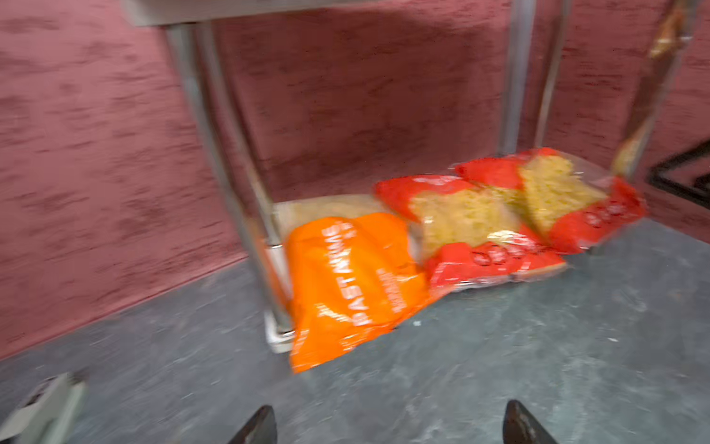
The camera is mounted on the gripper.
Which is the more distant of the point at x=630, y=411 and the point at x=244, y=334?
point at x=244, y=334

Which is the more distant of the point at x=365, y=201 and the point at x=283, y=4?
point at x=365, y=201

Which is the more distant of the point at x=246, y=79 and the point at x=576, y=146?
point at x=576, y=146

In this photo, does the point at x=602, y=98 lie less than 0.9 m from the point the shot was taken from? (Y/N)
Y.

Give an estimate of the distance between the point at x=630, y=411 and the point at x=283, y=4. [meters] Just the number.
0.442

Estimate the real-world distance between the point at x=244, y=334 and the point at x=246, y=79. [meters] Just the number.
0.338

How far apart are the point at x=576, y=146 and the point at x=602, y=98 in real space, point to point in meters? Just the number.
0.103

